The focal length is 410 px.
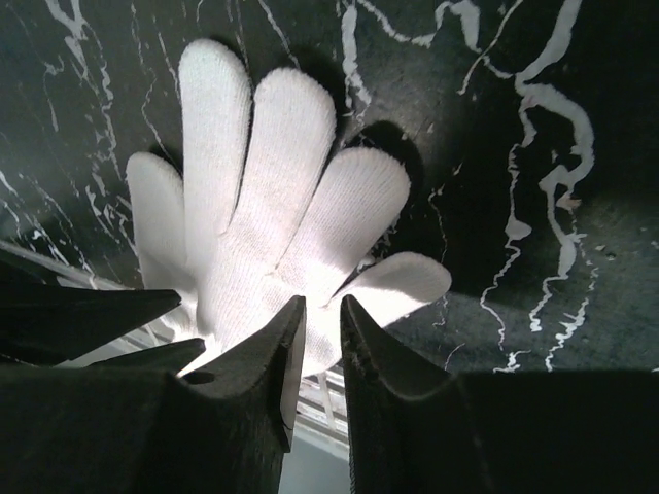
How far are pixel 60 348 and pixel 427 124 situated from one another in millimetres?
200

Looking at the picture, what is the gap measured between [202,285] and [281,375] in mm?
143

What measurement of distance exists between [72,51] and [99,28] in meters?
0.03

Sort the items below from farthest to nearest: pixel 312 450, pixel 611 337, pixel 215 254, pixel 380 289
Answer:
pixel 312 450
pixel 215 254
pixel 380 289
pixel 611 337

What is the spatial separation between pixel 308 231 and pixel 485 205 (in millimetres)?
64

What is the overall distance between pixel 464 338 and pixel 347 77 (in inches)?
4.05

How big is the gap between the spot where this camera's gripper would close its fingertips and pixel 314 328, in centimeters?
3.9

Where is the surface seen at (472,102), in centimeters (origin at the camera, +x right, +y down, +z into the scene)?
(3.7, -3.9, 10.5)

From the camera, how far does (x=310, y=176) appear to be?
14.0 cm

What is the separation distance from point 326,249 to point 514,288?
6.7cm

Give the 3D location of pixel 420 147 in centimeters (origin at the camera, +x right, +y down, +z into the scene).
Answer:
(2.7, -3.1, 11.9)

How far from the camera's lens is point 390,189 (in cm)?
12.9

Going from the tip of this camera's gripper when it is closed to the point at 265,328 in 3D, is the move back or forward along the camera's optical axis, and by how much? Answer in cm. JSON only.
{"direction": "back", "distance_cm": 4.2}

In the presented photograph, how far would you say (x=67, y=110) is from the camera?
0.653 feet

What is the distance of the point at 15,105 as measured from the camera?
0.721 feet

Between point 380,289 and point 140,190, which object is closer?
point 380,289

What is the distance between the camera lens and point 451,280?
13.5cm

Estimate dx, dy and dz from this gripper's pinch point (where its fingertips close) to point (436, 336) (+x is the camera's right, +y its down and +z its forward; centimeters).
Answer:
(4.5, 1.4, 1.3)

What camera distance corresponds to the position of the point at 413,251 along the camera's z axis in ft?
0.47

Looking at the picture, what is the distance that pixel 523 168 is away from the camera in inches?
4.26

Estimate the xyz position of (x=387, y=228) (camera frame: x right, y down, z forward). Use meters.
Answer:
(0.020, -0.008, 0.143)

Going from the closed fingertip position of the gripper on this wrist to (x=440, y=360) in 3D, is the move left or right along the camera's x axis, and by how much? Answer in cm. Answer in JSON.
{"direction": "right", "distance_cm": 4.9}

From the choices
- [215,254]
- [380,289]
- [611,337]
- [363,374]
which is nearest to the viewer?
[363,374]

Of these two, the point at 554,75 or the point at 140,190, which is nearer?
the point at 554,75

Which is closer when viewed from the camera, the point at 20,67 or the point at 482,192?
the point at 482,192

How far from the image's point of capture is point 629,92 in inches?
3.46

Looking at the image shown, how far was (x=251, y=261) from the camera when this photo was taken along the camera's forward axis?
0.17 m
